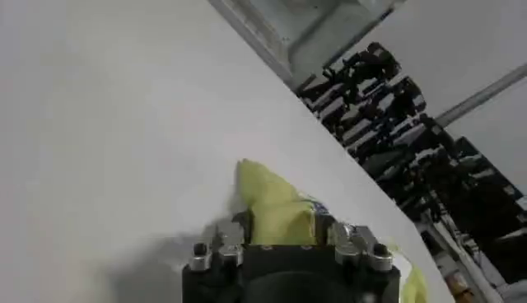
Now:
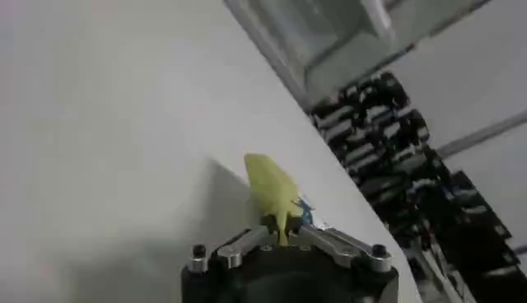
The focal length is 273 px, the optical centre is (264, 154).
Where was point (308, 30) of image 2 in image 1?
[286, 11]
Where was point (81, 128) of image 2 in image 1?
out of view
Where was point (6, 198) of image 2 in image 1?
out of view
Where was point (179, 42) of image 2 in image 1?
out of view
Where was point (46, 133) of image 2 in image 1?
out of view
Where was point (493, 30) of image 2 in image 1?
out of view
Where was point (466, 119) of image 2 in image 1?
[461, 83]
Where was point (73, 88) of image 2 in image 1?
out of view
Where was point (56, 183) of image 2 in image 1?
out of view
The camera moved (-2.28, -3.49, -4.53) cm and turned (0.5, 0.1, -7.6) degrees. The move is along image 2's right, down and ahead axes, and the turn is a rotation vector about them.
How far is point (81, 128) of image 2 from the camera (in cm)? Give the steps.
In image 1: out of view, so can't triangulate
Estimated depth ≈ 17.5 cm
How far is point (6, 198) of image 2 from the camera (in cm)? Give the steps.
In image 1: out of view, so can't triangulate
Estimated depth ≈ 12.8 cm
